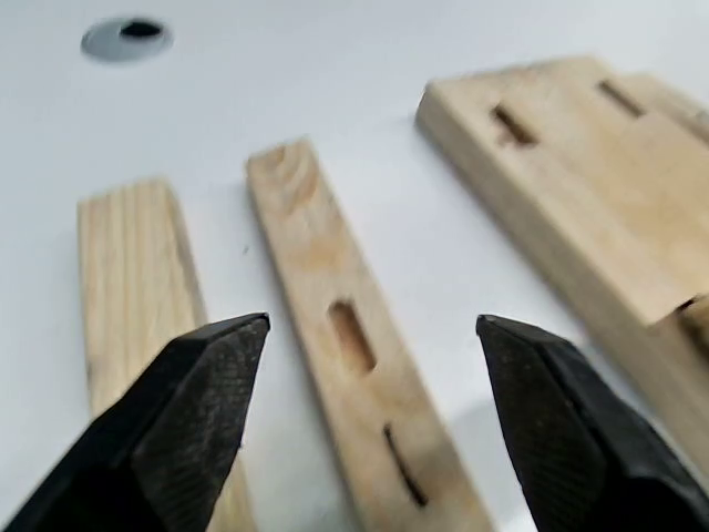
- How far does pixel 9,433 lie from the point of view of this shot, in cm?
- About 11.6 centimetres from the camera.
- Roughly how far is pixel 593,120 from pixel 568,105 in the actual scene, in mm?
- The distance is about 16 millimetres.
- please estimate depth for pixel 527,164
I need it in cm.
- That's 17.2 centimetres.
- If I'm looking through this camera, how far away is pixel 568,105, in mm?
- Somewhere near 200 millimetres.
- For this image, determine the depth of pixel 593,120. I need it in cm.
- The camera is 19.5 centimetres from pixel 593,120.
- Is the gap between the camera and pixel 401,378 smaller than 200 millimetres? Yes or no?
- yes
